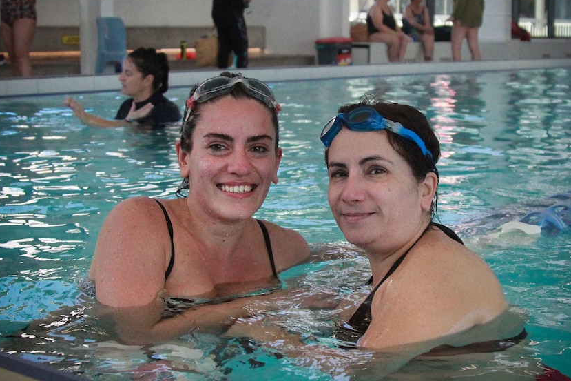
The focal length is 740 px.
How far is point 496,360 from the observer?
99.2 inches

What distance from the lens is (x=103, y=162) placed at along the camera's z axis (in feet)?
23.4

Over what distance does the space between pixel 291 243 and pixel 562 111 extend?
327 inches

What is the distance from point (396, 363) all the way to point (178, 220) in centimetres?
119

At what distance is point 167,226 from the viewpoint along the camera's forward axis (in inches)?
118

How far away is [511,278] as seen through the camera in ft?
12.9

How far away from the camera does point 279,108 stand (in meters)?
3.15

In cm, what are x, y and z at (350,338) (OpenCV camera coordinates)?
(24, 53, 268)

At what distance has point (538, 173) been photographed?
21.7 feet

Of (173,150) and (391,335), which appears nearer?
(391,335)

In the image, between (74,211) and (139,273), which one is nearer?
(139,273)

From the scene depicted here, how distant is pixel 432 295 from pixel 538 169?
492 cm

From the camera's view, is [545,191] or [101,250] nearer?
[101,250]

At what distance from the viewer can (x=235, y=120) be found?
2.91 metres

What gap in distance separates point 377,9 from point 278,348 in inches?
659

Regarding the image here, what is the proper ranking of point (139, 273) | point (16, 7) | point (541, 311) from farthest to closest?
point (16, 7)
point (541, 311)
point (139, 273)

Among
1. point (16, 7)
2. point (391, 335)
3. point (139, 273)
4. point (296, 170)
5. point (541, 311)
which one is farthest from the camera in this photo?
point (16, 7)

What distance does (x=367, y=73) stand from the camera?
17.2m

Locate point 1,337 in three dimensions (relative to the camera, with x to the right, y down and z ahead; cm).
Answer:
(-117, 60, 307)

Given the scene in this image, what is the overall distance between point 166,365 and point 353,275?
1.36 m

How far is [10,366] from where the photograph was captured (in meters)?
1.92

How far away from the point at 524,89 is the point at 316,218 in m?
10.3

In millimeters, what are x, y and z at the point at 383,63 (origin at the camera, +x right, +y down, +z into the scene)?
(2312, -2996, 17577)
